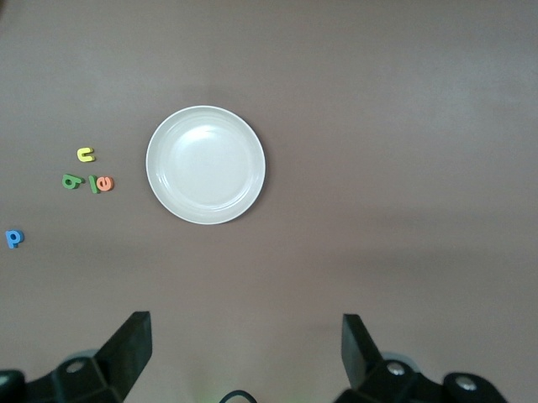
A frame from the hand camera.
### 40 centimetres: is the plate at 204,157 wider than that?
no

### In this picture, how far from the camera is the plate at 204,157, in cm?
approx. 55.9 centimetres

